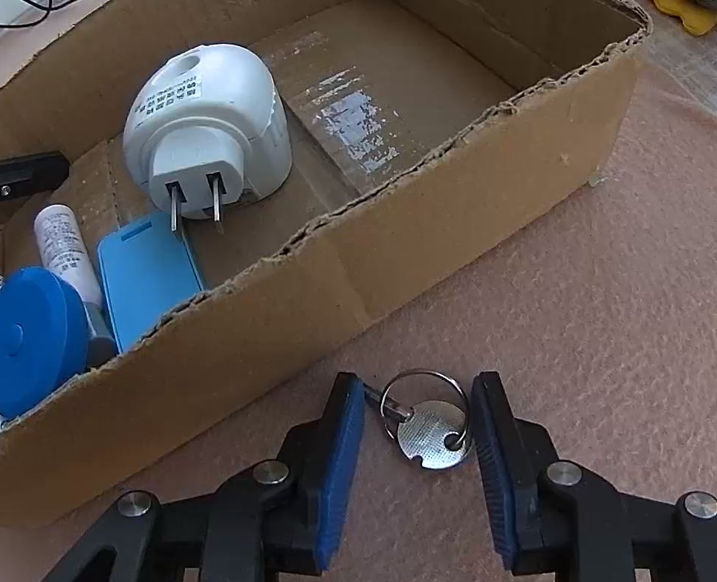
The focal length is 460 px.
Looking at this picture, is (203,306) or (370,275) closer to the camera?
(203,306)

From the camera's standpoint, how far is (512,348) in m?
0.128

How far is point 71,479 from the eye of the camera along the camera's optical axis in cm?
10.3

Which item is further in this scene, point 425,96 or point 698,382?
point 425,96

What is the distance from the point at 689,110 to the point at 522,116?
0.447 ft

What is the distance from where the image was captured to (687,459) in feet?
0.338

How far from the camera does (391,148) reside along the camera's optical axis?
0.519ft

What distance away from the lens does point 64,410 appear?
0.077 m

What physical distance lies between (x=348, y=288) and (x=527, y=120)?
5.2 centimetres

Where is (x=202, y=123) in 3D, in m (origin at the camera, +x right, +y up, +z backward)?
(-0.045, 0.046, -0.118)

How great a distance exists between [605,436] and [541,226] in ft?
0.232

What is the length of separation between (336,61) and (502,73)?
0.072 metres

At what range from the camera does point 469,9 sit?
158 millimetres

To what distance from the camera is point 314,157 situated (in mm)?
163

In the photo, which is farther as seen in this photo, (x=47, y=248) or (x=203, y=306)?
(x=47, y=248)

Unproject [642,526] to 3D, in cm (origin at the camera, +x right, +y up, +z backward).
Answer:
(4.9, -4.3, -6.2)

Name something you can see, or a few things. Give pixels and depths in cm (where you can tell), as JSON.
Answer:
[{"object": "small white tube", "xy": [62, 246], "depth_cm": 14.4}, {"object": "open brown cardboard box", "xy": [385, 265], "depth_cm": 10.3}, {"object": "round blue lid-like disc", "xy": [32, 339], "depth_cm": 11.3}, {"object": "flat blue plastic case", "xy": [147, 276], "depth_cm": 14.9}, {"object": "round metal ring", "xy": [426, 424]}, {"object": "pinkish felt mat", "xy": [675, 317], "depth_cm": 12.1}]

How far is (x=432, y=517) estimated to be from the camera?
114 mm
